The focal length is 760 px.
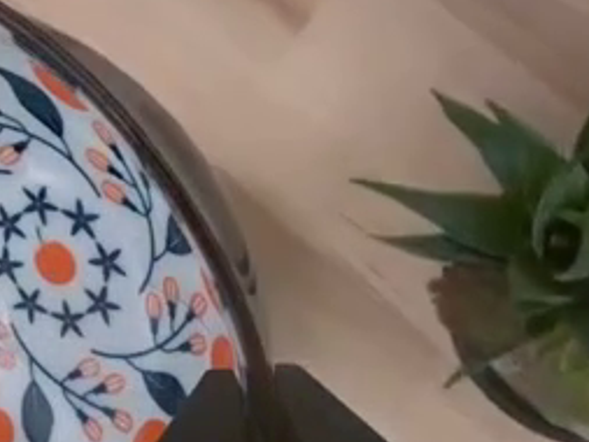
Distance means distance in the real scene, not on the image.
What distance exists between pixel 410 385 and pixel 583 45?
157 mm

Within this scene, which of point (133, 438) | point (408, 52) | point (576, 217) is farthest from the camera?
point (408, 52)

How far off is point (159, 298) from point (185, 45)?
242 mm

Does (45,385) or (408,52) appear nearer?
(45,385)

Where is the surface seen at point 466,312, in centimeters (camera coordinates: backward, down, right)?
(-24.7, 2.9, 5.3)

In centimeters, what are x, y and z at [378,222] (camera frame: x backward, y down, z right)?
(-34.5, 0.1, 3.5)

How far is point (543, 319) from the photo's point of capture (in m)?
0.231

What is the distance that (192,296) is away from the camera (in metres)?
0.135

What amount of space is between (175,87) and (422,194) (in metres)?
0.152

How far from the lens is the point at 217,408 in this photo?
0.089 meters

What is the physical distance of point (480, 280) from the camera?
9.75 inches

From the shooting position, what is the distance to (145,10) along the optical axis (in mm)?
362

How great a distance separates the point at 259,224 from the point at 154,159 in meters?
0.264

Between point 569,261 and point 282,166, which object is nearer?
point 569,261

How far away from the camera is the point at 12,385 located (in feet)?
0.494

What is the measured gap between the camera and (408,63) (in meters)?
0.335

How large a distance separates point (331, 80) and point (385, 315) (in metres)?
0.108

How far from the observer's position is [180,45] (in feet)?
1.178

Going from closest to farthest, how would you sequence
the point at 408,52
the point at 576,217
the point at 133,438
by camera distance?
the point at 133,438, the point at 576,217, the point at 408,52

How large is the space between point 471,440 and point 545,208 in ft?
0.511

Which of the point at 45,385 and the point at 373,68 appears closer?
the point at 45,385

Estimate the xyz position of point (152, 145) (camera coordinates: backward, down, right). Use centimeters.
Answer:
(-9.6, -1.0, -1.8)

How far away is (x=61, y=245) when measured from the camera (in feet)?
0.476
